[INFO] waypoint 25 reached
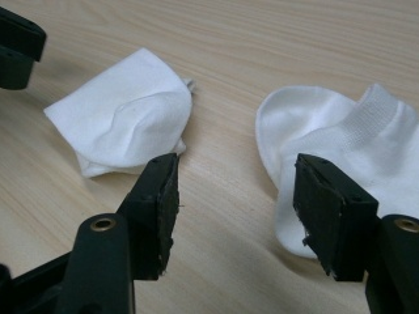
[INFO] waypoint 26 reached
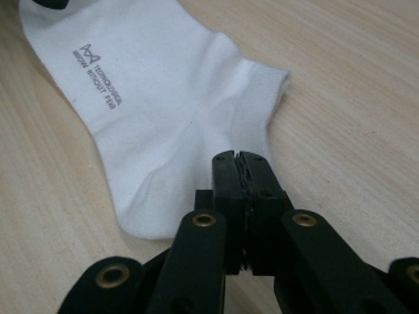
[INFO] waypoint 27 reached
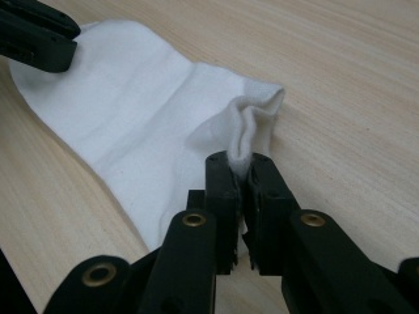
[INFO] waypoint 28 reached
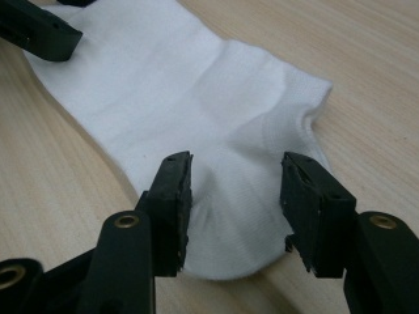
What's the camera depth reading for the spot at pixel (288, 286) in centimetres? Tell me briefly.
10.2 cm.
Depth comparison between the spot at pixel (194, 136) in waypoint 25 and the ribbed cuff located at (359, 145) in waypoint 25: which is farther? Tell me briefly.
The spot at pixel (194, 136) in waypoint 25 is farther.
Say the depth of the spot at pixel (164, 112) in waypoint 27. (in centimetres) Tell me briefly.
Approximately 15.1 cm.
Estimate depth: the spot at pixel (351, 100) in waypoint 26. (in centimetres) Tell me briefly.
About 12.9 cm.
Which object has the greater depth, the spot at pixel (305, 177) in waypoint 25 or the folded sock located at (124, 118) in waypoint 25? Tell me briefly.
The folded sock located at (124, 118) in waypoint 25 sits farther back.
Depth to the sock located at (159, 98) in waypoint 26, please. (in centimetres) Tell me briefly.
The camera is 12.3 cm from the sock located at (159, 98) in waypoint 26.
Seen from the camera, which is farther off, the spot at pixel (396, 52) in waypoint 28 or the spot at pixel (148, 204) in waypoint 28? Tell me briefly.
The spot at pixel (396, 52) in waypoint 28 is farther.
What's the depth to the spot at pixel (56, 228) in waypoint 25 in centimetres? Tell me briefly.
Maybe 15.4 cm.
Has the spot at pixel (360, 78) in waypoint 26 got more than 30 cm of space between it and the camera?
nope
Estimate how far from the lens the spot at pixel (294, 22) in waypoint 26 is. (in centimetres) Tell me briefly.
It's roughly 15.3 cm from the lens.
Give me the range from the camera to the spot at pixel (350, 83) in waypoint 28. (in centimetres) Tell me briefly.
13.7 cm.
